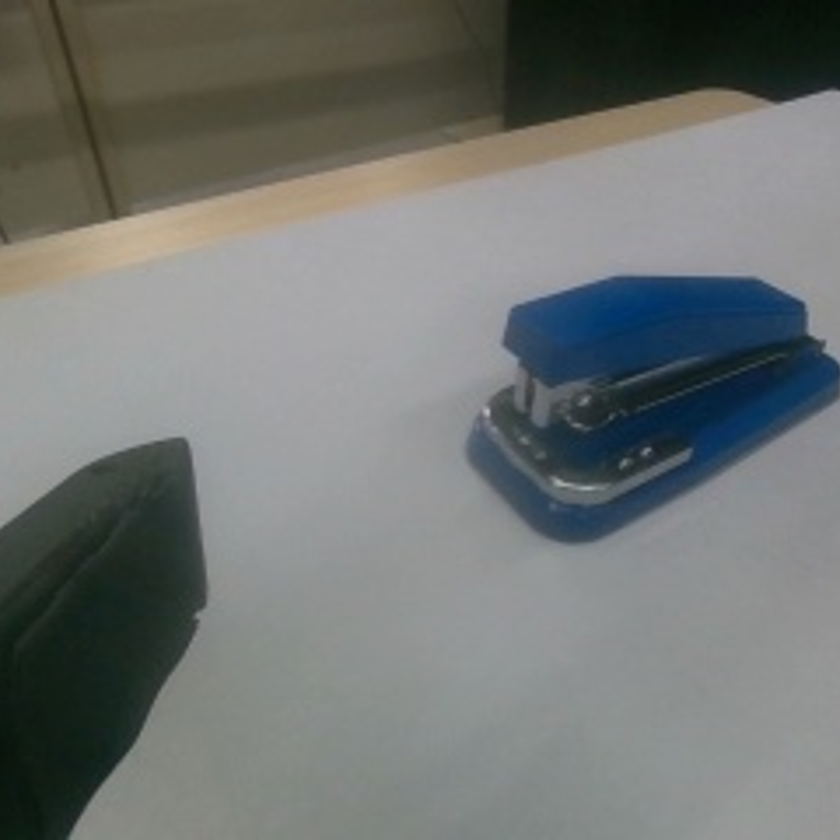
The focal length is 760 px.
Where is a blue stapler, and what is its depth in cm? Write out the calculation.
Location: (677, 365)
Opposite edges: (479, 468), (781, 291)
Apparent span = √((781 - 479)² + (468 - 291)²) = 350 px
Physical span ≈ 11.6 cm
Distance = focal length · physical span / apparent span = 760 · 11.6 / 350 = 25.2 cm
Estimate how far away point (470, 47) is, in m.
1.60
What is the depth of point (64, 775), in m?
0.06
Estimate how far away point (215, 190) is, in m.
1.46
